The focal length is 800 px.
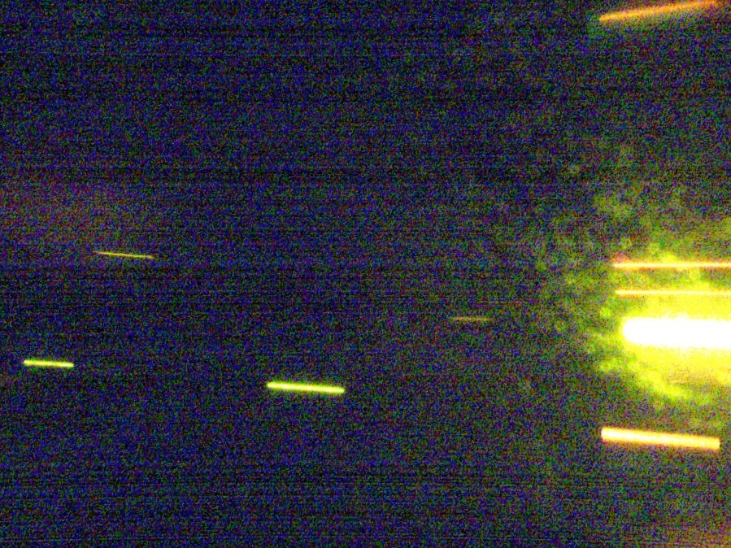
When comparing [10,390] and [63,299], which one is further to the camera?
[10,390]

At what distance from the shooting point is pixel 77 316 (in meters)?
7.39

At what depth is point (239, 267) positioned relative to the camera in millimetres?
6527

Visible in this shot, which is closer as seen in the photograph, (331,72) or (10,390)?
(331,72)

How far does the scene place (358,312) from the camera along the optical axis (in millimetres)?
5690

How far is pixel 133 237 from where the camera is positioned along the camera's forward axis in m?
7.41

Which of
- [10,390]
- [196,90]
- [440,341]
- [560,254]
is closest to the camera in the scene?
[560,254]

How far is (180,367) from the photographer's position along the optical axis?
6633 millimetres

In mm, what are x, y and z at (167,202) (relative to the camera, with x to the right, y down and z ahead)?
(-1692, -587, 6673)

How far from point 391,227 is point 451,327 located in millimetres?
790

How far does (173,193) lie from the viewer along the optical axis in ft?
21.7

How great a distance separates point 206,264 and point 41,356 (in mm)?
2108

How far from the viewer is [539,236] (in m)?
4.98

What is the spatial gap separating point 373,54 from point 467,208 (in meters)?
1.31

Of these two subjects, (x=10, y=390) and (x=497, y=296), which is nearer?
(x=497, y=296)

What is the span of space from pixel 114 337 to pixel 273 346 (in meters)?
1.74

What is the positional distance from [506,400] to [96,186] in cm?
413

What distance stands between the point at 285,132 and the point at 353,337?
1602 millimetres

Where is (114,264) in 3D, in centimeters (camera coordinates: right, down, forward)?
(-228, -8, 708)

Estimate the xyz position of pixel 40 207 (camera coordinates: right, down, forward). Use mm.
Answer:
(-3173, -618, 7539)

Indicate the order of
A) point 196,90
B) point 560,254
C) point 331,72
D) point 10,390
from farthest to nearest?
point 10,390, point 196,90, point 331,72, point 560,254

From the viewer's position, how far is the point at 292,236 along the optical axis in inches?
237

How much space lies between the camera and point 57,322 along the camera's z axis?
8.63 metres
